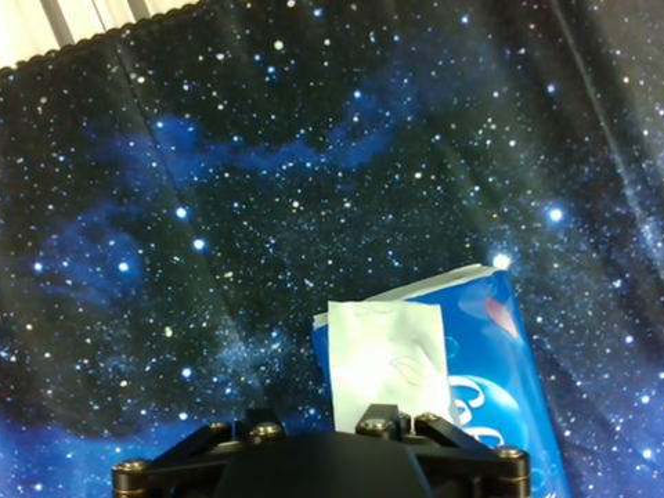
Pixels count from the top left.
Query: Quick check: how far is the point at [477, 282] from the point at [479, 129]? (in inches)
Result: ~3.5 in
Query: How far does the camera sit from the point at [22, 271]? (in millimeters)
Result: The camera is 312 mm from the point at [22, 271].
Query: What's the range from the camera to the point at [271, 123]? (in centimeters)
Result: It's about 32.0 cm away.
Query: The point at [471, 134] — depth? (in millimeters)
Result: It's roughly 327 mm from the lens.
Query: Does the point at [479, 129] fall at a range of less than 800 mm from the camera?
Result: Yes
